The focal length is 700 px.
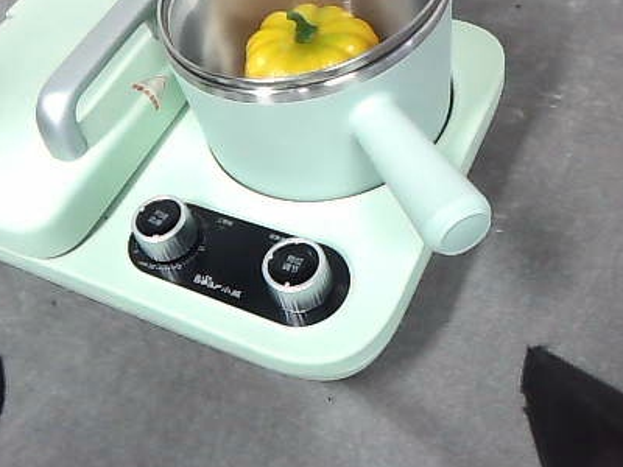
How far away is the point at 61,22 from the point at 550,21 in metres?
0.35

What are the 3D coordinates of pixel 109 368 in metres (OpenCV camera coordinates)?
(-0.121, 0.081, 0.420)

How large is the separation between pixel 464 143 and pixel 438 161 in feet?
0.32

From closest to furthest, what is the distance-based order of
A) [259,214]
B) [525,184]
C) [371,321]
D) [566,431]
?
[566,431] < [371,321] < [259,214] < [525,184]

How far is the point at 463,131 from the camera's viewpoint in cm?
40.5

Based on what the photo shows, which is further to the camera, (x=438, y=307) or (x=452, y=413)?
(x=438, y=307)

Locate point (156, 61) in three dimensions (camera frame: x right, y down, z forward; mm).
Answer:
(-98, -109, 435)

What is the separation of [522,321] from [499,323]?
12 millimetres

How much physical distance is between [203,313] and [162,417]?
73 millimetres

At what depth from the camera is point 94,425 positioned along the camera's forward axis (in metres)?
0.40

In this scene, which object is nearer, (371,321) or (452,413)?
(371,321)

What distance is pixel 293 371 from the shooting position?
34.9 cm

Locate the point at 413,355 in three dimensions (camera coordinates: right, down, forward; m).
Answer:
(0.055, 0.067, 0.392)

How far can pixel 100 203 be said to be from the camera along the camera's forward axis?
1.339 ft

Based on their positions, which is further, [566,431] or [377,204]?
[377,204]

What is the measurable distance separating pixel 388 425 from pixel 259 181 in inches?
5.80

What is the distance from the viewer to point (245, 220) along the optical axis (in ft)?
1.30

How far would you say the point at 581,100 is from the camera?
473 millimetres

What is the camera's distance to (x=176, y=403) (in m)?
0.40

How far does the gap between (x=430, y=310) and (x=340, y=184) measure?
0.09m

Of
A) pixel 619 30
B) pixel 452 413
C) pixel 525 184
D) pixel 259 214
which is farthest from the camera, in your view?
pixel 619 30

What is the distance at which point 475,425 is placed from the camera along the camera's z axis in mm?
364

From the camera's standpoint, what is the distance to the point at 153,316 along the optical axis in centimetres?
38.2
